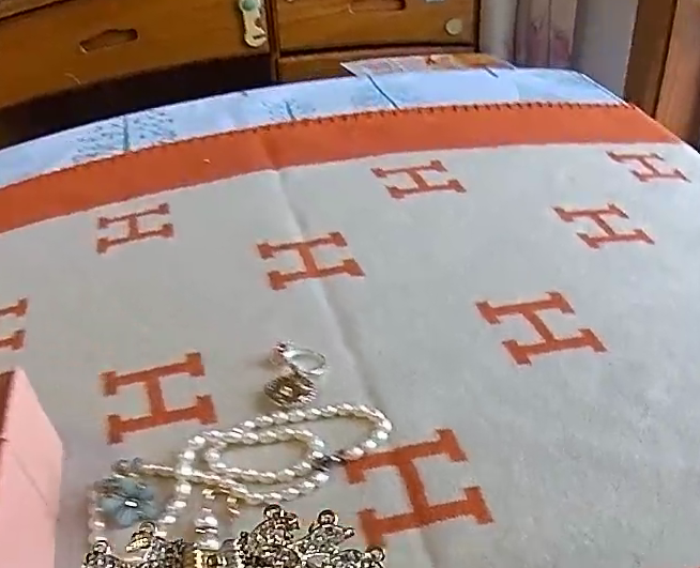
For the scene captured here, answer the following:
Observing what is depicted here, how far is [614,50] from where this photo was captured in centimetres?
93.9

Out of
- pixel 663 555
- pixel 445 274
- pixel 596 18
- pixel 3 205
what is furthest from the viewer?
pixel 596 18

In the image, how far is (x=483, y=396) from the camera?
261 millimetres

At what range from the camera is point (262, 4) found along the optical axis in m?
0.976

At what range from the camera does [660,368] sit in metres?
0.275

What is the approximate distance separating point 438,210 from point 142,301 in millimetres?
172

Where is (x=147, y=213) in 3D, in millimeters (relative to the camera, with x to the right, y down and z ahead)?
(-122, -48, 393)

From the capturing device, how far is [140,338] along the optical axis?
29.8 centimetres

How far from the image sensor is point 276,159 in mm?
438

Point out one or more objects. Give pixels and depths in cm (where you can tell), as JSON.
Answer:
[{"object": "H-patterned blanket", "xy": [553, 445], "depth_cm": 24.0}, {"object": "pink box", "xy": [29, 477], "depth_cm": 20.0}, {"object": "wooden dresser", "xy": [125, 39], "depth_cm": 95.5}, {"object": "small gold pendant", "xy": [292, 383], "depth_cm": 26.5}, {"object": "pearl necklace", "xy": [275, 445]}]

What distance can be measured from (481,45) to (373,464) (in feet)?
3.258

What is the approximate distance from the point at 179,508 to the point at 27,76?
0.955 metres

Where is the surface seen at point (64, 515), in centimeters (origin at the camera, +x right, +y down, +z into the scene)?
(-10.8, 8.2, 21.9)

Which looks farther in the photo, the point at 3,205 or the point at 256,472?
the point at 3,205

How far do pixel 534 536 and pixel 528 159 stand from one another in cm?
29.2

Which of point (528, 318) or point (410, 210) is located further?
point (410, 210)

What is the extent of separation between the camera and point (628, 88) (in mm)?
930

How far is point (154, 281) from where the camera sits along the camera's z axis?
334 millimetres
